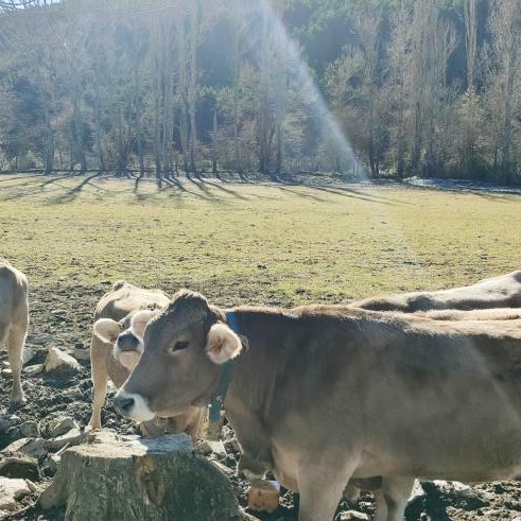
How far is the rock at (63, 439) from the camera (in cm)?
731.6
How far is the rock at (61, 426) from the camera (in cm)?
781.6
